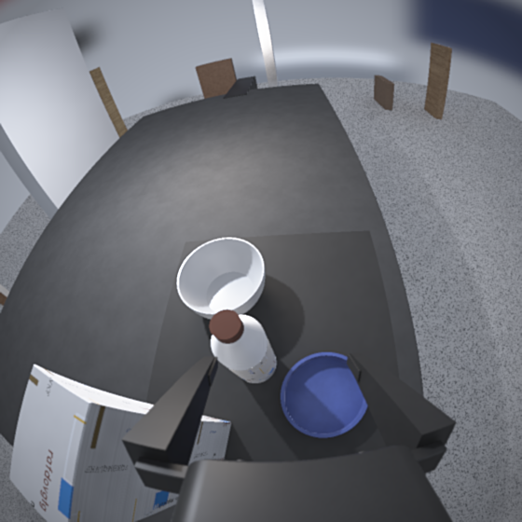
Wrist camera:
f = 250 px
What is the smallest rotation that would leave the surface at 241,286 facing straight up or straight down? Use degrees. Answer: 0°
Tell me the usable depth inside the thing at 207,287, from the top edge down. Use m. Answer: 0.061 m
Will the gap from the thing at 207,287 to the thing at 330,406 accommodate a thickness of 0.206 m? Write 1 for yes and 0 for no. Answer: 0
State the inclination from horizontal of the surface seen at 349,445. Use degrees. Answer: 0°
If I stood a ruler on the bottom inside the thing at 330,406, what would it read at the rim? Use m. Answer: 0.017 m
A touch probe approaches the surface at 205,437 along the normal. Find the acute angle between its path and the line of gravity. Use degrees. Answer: 90°
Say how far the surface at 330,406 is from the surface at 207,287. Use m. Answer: 0.277 m
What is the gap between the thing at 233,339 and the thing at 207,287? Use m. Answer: 0.031 m
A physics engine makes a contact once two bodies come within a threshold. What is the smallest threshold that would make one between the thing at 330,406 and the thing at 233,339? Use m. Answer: 0.021 m
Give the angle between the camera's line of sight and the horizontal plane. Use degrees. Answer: 52°
